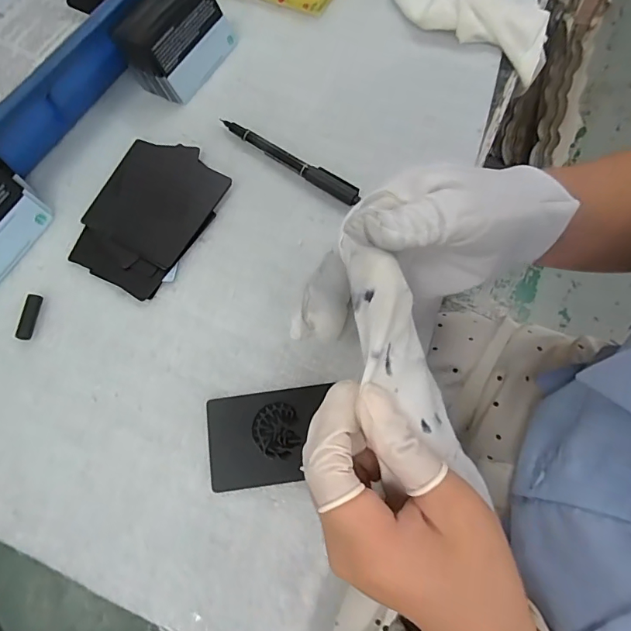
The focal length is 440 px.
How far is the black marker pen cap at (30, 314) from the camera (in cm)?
30.1
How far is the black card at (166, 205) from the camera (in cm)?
33.2
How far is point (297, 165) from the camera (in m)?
0.342
